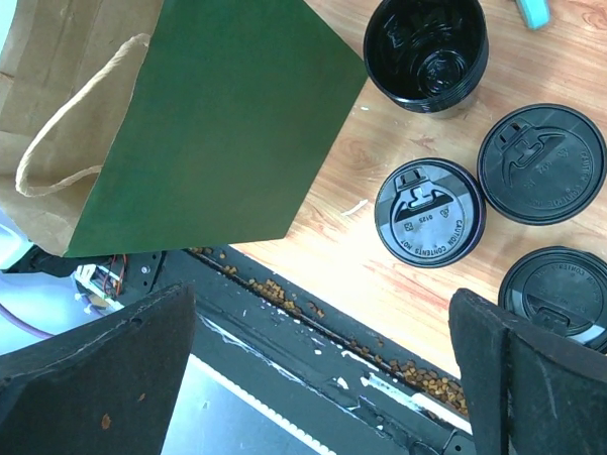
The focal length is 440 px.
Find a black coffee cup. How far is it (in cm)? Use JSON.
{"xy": [426, 35], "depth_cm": 37.1}
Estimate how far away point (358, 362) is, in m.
0.486
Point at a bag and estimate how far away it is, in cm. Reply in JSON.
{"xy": [168, 103], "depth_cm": 24.8}
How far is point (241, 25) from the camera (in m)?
0.264
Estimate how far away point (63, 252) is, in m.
0.254
